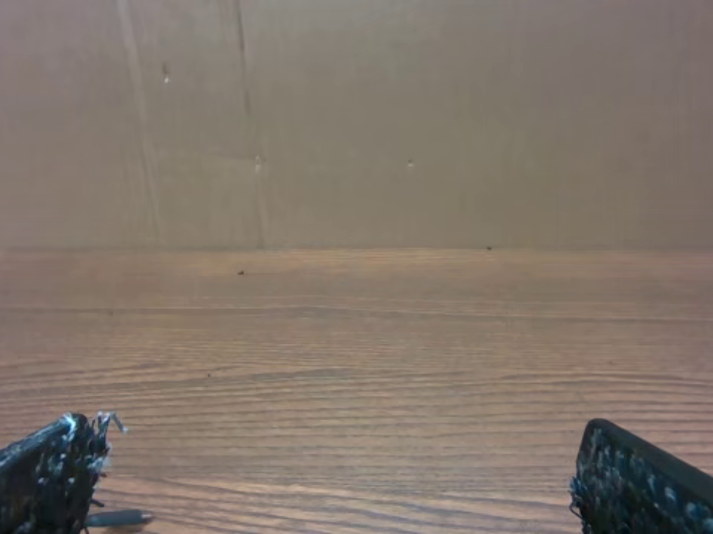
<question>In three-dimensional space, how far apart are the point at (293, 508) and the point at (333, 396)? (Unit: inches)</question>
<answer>4.0 inches.</answer>
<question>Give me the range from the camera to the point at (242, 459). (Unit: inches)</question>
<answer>12.8 inches.</answer>
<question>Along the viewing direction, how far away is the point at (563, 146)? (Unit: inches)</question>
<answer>22.4 inches.</answer>
